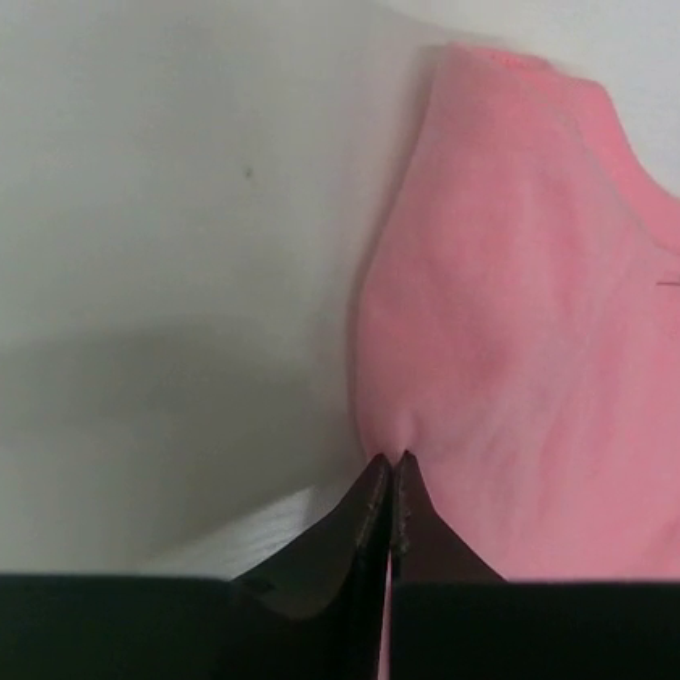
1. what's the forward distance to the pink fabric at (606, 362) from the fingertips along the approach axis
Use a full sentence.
Ignoring sideways offset, the pink fabric is ahead of the fingertips along the gripper's pointing direction by 4.6 centimetres.
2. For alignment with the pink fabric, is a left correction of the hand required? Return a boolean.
False
